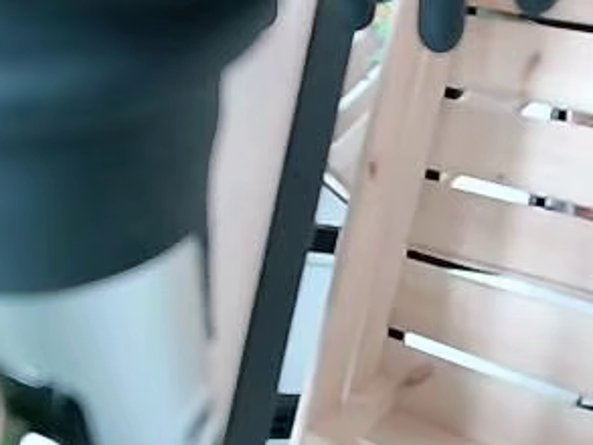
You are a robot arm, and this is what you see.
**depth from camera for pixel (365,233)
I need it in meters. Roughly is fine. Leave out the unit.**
0.45

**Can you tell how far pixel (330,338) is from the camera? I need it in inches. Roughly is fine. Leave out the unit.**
17

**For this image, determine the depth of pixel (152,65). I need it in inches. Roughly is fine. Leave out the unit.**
2

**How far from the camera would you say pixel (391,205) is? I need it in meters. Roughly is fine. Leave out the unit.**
0.47

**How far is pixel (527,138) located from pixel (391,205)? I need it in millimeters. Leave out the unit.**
118

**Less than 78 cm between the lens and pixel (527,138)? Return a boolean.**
True

